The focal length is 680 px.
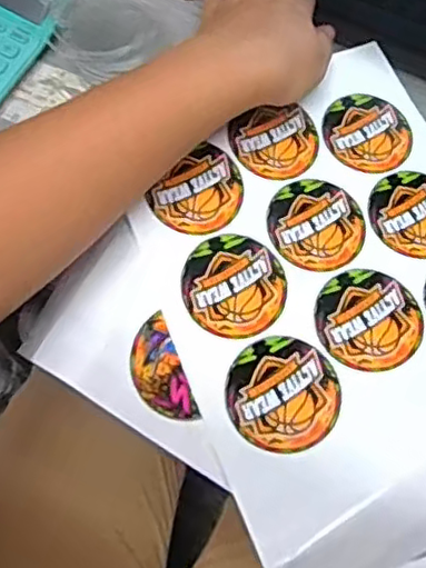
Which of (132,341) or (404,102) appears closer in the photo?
(132,341)

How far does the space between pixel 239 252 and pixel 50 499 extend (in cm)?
26.6

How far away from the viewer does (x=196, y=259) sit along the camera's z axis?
39.5cm

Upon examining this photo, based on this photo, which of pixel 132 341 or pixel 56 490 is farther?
pixel 56 490

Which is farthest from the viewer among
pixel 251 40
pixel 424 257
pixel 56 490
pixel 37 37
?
pixel 56 490

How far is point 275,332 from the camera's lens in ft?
1.278

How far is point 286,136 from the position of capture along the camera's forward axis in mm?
428

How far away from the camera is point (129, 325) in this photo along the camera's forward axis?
0.382m

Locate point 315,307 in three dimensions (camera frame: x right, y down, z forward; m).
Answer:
(0.058, 0.012, 0.395)

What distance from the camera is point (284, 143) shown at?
1.398 ft

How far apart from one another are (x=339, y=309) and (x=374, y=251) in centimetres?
4.4

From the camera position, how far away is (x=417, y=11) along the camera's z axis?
1.576 ft

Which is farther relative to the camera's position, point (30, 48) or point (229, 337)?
point (30, 48)

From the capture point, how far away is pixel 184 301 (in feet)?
1.275

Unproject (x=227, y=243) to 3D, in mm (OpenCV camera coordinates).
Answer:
(9, -24, 402)

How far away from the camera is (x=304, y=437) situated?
0.367 metres

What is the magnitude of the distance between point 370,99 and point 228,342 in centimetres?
19.3

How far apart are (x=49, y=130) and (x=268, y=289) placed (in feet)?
0.504

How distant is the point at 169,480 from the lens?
0.596m

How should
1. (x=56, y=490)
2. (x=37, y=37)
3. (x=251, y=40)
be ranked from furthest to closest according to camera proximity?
(x=56, y=490) > (x=37, y=37) > (x=251, y=40)

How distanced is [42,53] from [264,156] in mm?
172

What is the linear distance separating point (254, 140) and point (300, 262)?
83 millimetres

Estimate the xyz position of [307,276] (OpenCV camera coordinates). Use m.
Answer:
(0.055, -0.005, 0.402)
